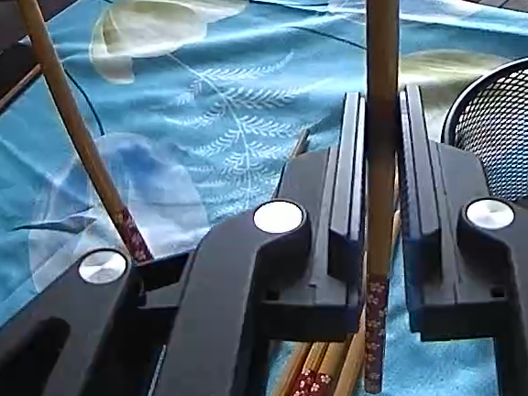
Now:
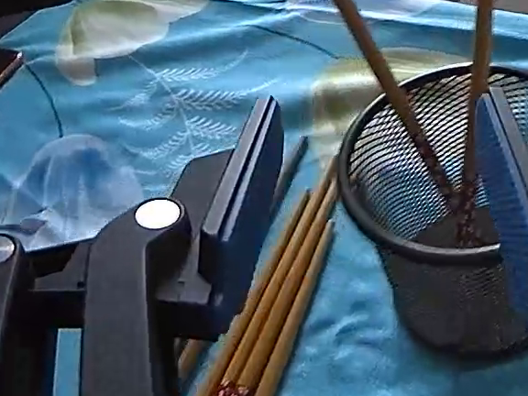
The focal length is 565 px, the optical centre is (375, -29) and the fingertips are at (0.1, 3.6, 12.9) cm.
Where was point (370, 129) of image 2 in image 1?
[463, 117]
